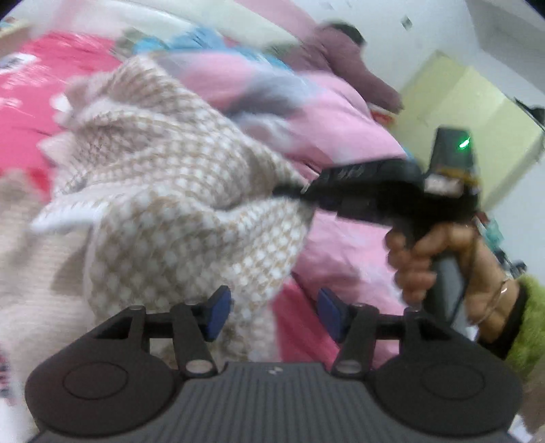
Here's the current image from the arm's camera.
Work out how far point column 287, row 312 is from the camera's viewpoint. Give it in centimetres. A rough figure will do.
Approximately 33cm.

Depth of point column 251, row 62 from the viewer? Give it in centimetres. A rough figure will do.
Approximately 45cm.

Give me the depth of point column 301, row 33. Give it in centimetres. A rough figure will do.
Approximately 109cm.

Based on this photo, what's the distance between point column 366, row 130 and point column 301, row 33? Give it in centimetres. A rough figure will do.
Approximately 108cm.

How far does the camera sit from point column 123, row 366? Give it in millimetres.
Approximately 54mm.

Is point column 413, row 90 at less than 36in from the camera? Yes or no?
No.

